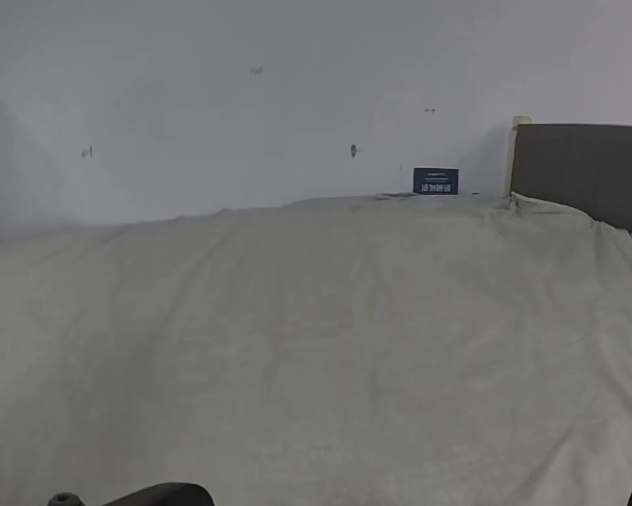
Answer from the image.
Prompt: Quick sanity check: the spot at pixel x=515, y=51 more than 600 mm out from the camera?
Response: Yes.

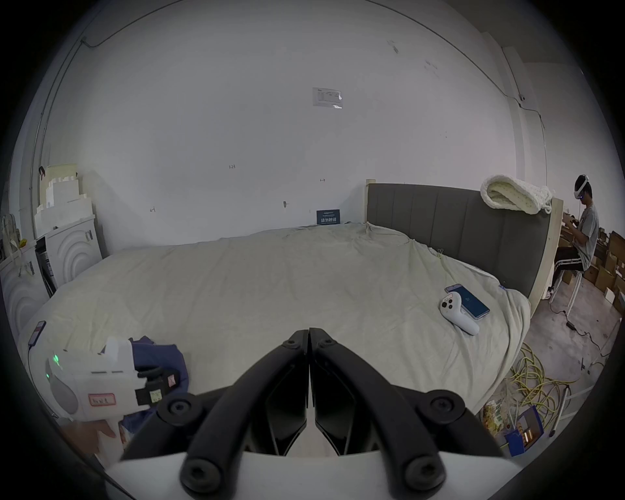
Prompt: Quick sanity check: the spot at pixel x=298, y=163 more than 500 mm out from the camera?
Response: Yes.

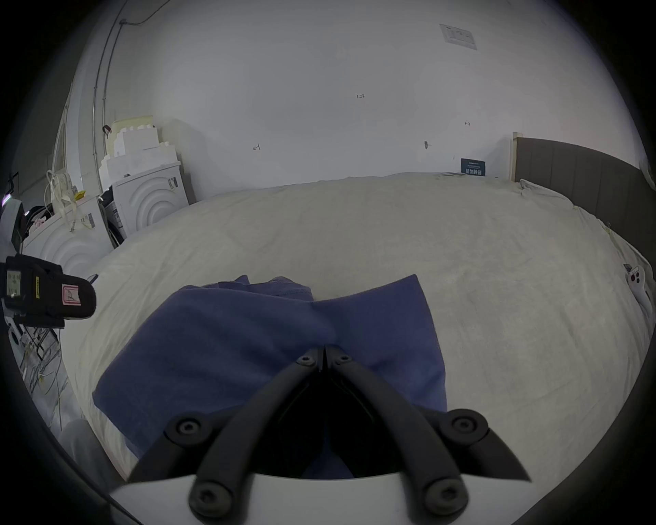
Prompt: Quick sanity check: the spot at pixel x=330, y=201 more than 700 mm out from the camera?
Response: No.

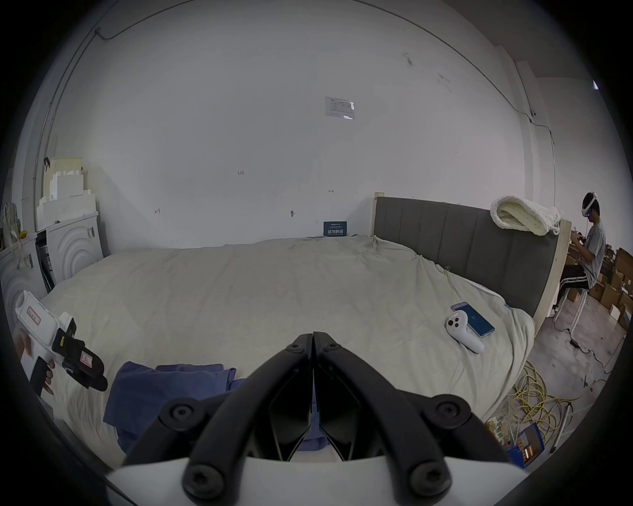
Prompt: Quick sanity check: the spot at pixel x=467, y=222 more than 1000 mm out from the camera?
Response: No.

